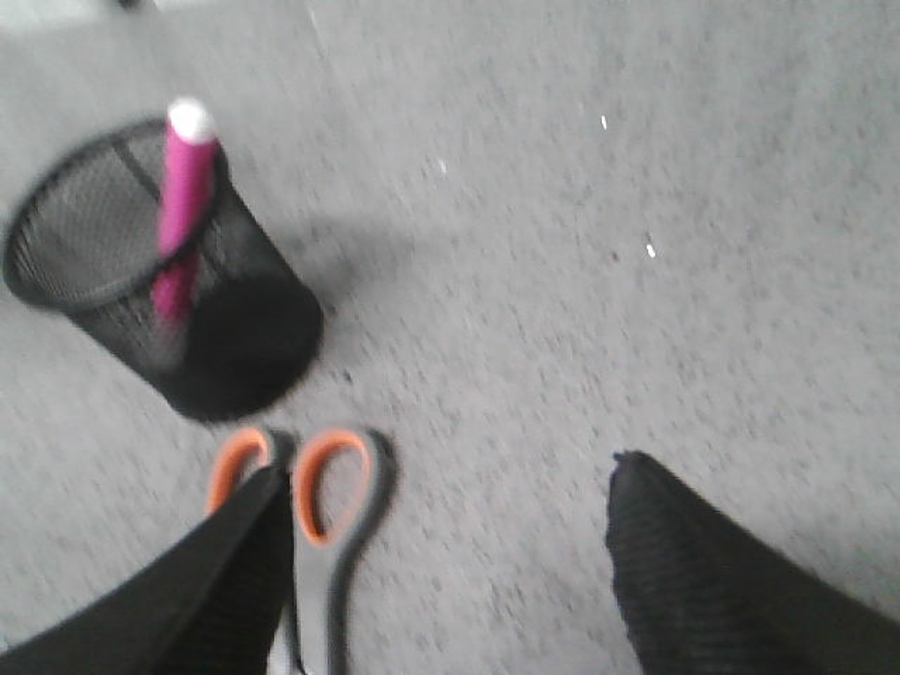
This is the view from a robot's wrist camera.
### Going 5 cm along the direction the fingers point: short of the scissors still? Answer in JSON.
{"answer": true}

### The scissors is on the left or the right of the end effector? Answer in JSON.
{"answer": "left"}

